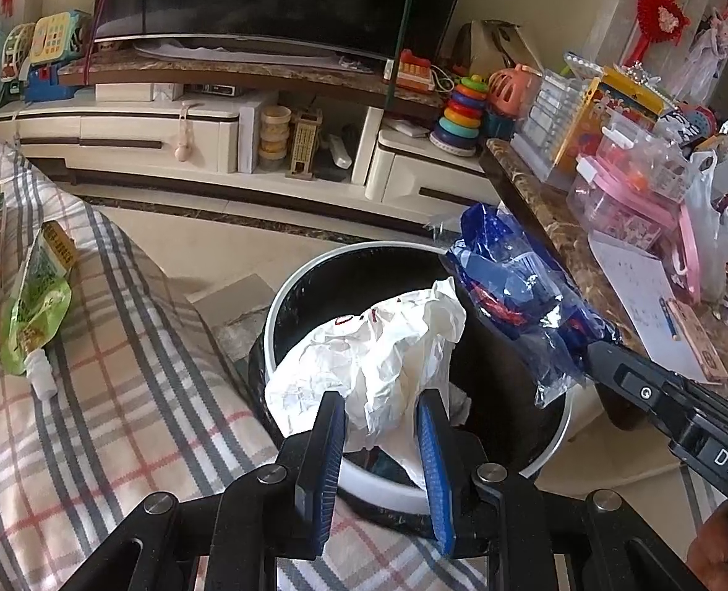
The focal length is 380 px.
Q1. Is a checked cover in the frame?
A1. Yes

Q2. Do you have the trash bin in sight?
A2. Yes

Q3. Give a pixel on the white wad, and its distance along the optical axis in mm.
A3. (376, 352), 125 millimetres

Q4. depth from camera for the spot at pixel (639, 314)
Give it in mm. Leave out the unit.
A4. 459

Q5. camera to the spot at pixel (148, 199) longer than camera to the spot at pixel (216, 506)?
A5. Yes

